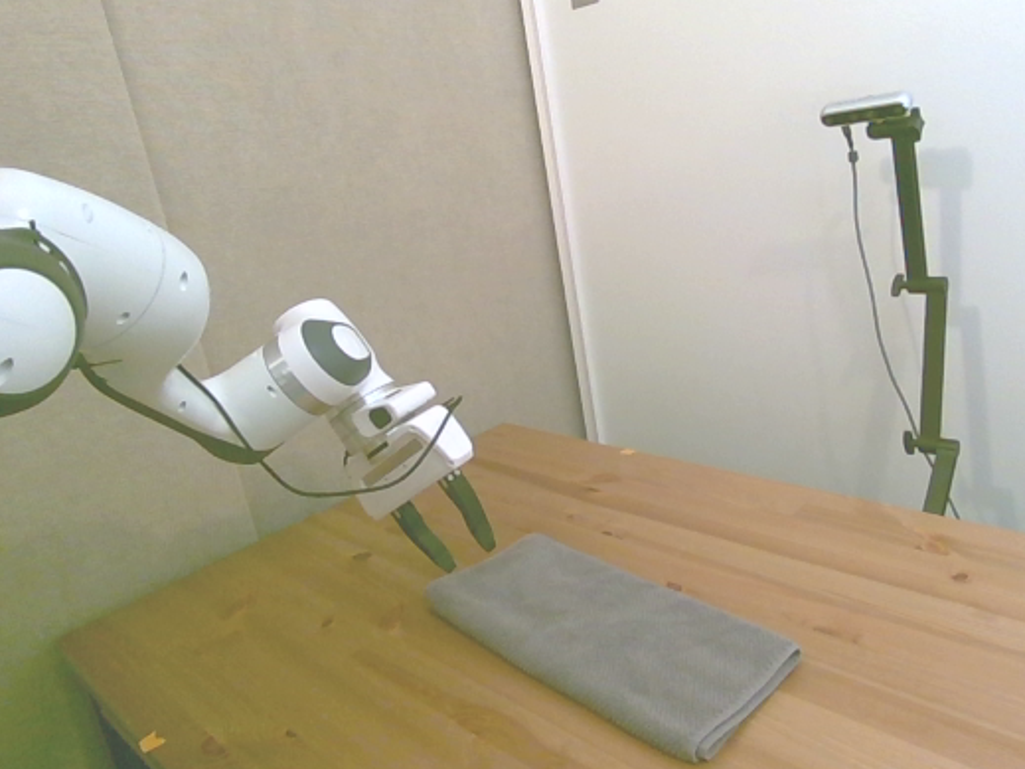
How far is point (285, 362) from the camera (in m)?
0.78
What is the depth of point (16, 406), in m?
0.43
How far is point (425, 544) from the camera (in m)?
0.93
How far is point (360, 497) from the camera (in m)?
0.95
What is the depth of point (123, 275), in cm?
55.2
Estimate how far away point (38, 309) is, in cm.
43.2
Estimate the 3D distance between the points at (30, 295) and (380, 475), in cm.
53.0
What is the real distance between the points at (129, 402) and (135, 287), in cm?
16.0
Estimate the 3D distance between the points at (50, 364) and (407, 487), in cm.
48.9
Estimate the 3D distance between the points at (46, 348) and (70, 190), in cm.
15.4
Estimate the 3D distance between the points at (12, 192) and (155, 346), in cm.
14.7
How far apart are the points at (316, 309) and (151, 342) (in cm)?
28.6
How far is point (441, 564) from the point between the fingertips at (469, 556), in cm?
4.2
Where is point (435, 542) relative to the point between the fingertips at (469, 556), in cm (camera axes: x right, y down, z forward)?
-4.5, -1.0, 2.4
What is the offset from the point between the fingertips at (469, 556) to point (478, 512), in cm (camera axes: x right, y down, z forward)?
1.7, -5.7, -2.9
